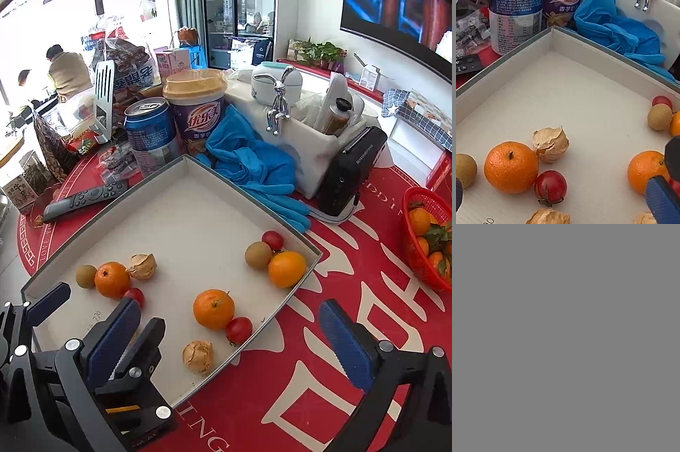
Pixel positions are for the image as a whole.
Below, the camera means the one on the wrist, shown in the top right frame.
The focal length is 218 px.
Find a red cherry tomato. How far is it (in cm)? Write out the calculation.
Position in the image: (551, 186)
Endpoints: (534, 193), (566, 182)
Size in the image = sqrt((566 - 534)^2 + (193 - 182)^2) = 34 px
True size ≈ 2.4 cm
Depth = focal length * true size / size in the image = 218 * 2.4 / 34 = 15.4 cm
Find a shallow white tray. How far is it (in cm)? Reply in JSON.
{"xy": [524, 43], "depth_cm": 22.1}
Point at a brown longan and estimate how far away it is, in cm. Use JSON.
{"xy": [458, 170], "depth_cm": 13.8}
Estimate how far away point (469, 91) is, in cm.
18.3
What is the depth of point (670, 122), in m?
0.197
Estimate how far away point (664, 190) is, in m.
0.086
